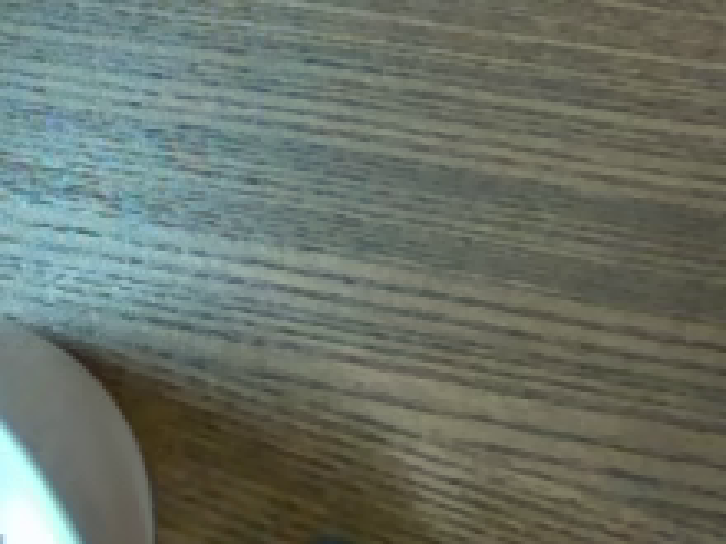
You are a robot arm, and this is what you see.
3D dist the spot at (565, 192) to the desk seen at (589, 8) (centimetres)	2.7
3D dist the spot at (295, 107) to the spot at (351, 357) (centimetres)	3.8
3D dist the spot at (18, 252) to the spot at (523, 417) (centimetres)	7.8
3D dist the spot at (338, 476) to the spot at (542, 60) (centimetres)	6.7
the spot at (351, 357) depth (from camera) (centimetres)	15.8
